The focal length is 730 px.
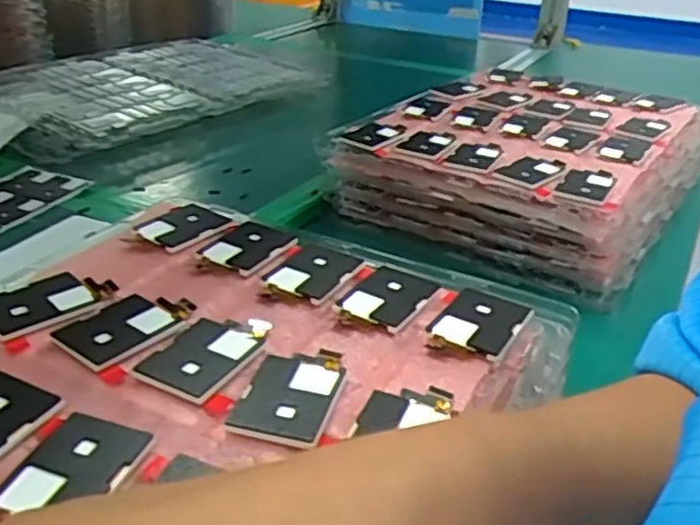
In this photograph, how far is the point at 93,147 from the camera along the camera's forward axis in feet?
2.119

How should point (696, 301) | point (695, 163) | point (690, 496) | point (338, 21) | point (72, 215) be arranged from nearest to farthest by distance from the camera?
1. point (690, 496)
2. point (696, 301)
3. point (72, 215)
4. point (695, 163)
5. point (338, 21)

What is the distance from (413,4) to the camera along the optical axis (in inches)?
52.05

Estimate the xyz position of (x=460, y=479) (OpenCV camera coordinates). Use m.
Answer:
(0.025, 0.049, 0.165)

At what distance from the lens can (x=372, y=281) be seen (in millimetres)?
360

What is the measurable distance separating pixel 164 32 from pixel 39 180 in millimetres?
500

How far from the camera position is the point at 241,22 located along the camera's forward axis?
1177 millimetres

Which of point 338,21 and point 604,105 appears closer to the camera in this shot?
point 604,105

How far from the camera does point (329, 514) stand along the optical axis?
0.482 feet

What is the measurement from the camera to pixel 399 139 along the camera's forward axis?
588 mm

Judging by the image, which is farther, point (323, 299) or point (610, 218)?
point (610, 218)

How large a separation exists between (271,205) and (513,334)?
310mm

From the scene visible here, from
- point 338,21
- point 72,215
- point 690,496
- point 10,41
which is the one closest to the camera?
point 690,496

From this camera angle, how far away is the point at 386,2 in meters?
1.333

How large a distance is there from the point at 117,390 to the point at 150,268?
0.096 metres

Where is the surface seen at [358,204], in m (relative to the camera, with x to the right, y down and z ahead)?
(0.007, -0.048, 0.602)

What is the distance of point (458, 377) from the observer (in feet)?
0.993

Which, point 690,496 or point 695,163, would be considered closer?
point 690,496

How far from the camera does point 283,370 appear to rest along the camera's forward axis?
29.7 cm

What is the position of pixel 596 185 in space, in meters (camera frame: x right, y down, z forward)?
(0.173, -0.054, 0.514)

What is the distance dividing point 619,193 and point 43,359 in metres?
0.396

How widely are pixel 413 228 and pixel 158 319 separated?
300 mm

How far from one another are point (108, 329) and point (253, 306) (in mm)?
69
